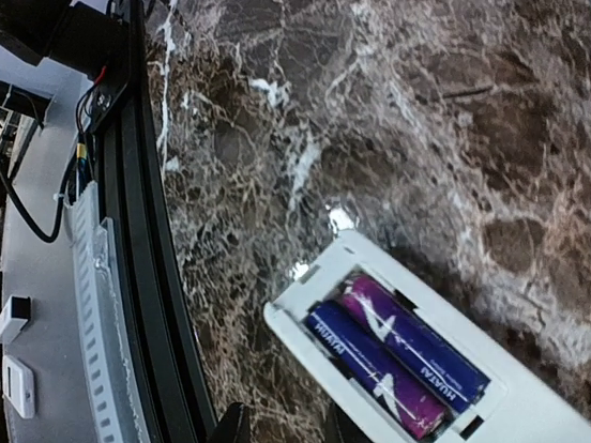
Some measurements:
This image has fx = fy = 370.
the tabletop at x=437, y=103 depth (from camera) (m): 0.11
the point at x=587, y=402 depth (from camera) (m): 0.06
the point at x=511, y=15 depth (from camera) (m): 0.10
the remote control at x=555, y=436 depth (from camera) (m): 0.05
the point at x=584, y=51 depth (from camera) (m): 0.08
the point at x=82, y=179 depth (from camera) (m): 0.28
